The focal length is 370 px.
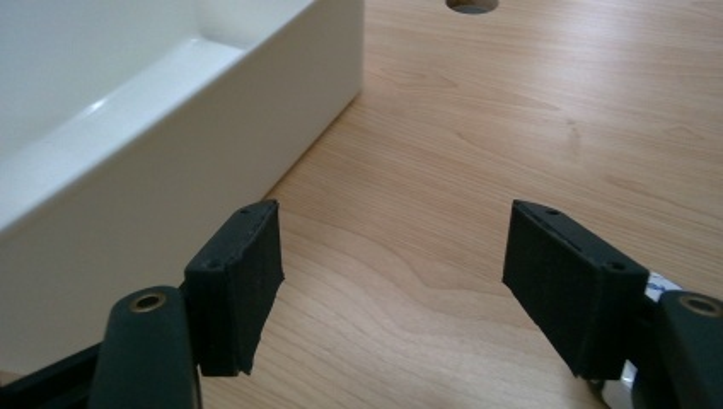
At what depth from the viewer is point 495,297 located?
0.176 metres

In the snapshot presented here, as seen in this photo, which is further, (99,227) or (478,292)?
(478,292)

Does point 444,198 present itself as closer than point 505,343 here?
No

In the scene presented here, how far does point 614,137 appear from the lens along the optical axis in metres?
0.234

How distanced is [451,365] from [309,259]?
8.5 cm

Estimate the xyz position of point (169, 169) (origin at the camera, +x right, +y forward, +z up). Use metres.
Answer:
(-0.073, 0.141, 0.013)

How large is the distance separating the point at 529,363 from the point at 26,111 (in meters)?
0.342

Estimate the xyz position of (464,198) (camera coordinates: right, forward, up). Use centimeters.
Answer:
(6.0, 21.3, 0.3)

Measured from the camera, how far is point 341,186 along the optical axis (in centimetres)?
22.5

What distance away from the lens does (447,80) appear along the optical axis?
0.922 feet

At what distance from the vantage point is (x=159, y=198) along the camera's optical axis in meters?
0.144

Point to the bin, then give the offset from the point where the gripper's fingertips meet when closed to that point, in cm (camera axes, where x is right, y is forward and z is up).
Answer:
(171, 145), offset (-7.8, 2.3, 2.8)

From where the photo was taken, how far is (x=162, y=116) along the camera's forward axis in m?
0.126

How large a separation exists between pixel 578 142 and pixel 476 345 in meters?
0.151

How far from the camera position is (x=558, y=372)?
155mm

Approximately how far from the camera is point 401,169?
0.753 ft

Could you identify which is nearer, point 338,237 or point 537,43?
point 338,237

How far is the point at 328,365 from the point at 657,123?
0.253 metres
